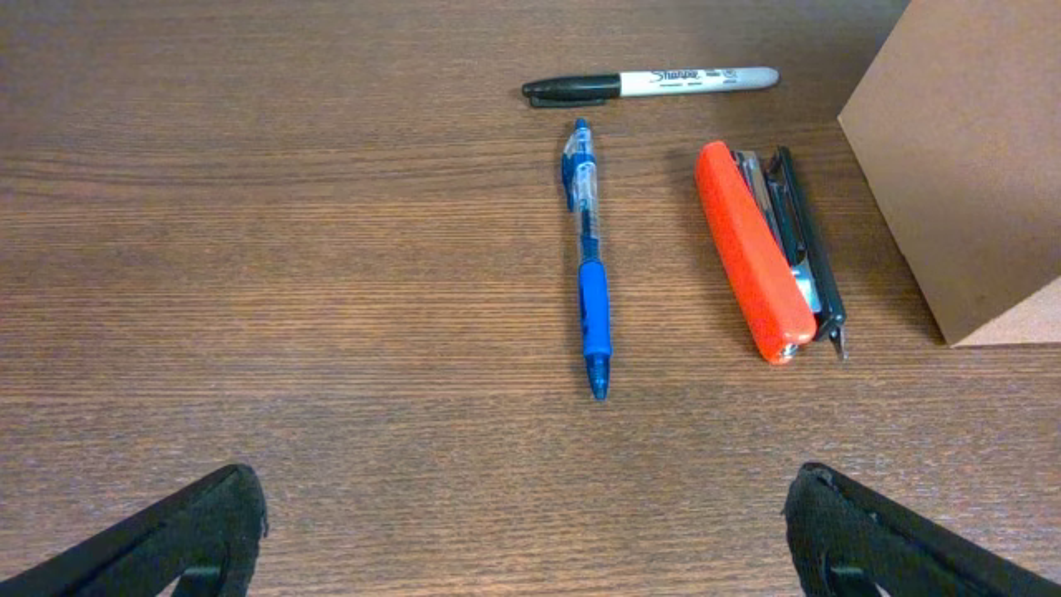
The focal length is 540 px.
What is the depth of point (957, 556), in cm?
6.2
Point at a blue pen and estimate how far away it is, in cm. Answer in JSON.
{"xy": [581, 163], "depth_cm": 25.2}
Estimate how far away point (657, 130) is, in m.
0.28
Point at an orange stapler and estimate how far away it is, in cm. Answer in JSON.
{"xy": [756, 209], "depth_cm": 22.4}
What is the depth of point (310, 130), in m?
0.28
